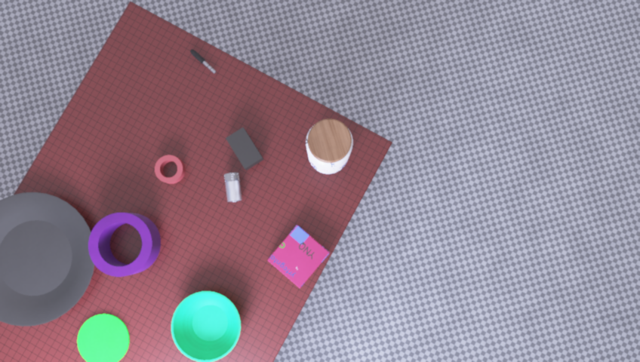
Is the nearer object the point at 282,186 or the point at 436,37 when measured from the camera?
the point at 282,186

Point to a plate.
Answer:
(41, 258)

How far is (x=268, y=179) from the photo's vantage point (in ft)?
3.02

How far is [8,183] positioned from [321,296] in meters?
1.01

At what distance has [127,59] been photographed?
3.090ft

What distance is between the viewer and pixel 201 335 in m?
0.89

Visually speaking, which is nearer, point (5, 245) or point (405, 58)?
point (5, 245)

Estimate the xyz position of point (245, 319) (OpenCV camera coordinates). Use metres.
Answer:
(-0.133, 0.248, 0.899)

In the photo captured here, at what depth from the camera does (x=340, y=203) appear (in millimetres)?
917

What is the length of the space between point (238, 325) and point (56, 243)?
367 millimetres

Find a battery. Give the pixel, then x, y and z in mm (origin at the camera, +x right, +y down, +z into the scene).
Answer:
(232, 187), at (-155, 11, 894)

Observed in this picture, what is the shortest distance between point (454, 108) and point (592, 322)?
75.8 centimetres

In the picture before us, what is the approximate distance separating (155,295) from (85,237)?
0.16 m

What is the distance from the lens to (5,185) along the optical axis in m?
1.53

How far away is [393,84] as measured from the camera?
5.111 feet

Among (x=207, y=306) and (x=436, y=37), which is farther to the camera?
(x=436, y=37)

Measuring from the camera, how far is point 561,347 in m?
1.49

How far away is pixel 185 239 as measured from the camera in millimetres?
912

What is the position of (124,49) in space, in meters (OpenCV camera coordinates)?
(-0.368, -0.248, 0.944)
